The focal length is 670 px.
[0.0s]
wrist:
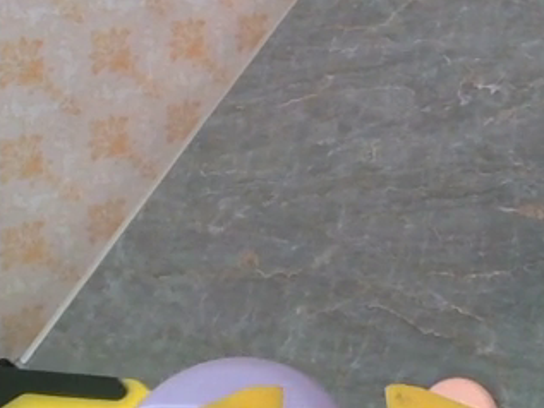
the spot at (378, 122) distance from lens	57.5 centimetres
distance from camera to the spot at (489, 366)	40.7 centimetres
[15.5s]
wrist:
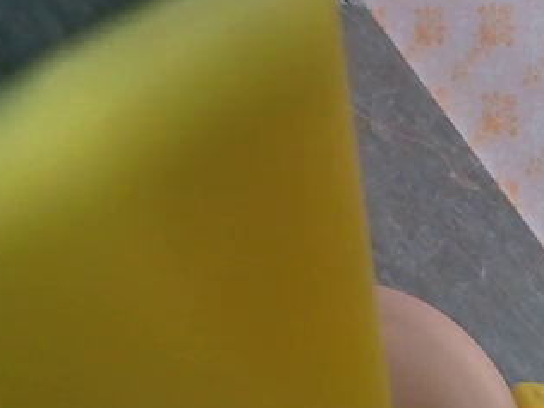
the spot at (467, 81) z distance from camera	73.0 centimetres
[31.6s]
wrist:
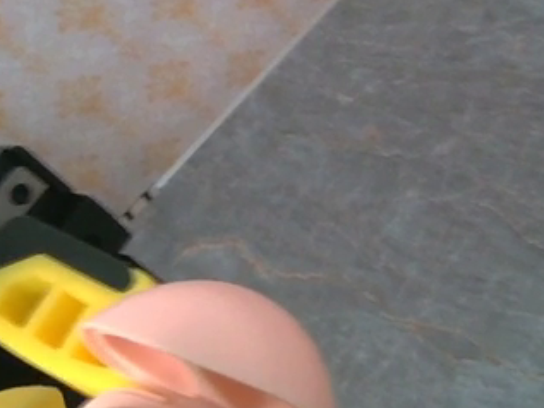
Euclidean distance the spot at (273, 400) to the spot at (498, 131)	43.4 centimetres
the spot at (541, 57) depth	50.0 centimetres
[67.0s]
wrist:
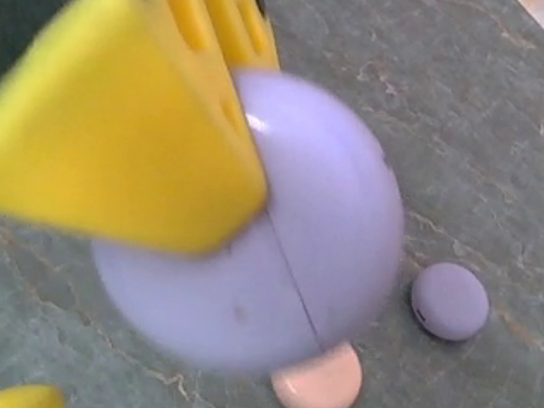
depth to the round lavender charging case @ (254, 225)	9.7 centimetres
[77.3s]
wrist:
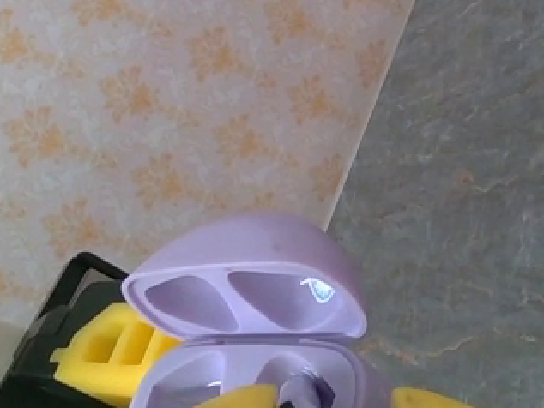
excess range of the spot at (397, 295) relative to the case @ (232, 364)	44.6 centimetres
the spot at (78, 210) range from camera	67.5 centimetres
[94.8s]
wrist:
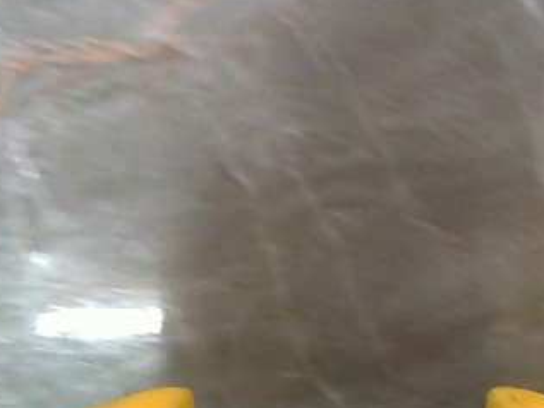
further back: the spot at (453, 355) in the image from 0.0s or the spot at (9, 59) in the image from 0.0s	The spot at (9, 59) in the image from 0.0s
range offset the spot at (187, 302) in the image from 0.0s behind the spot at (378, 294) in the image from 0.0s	10.7 centimetres
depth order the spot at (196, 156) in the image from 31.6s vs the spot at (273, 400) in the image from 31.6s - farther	The spot at (196, 156) in the image from 31.6s
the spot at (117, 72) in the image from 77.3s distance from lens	66.4 centimetres
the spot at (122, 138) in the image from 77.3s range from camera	67.9 centimetres
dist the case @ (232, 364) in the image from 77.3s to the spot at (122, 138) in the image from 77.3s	59.0 centimetres
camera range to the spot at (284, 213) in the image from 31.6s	59.2 centimetres
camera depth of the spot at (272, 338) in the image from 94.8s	9.9 centimetres
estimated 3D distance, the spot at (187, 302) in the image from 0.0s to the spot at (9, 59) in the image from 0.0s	29.6 centimetres
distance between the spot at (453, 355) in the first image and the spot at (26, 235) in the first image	47.9 centimetres
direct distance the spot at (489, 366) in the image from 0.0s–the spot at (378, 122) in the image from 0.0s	24.3 centimetres
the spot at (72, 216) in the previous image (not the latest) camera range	67.5 centimetres
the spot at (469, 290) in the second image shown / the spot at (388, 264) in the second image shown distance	7.9 centimetres
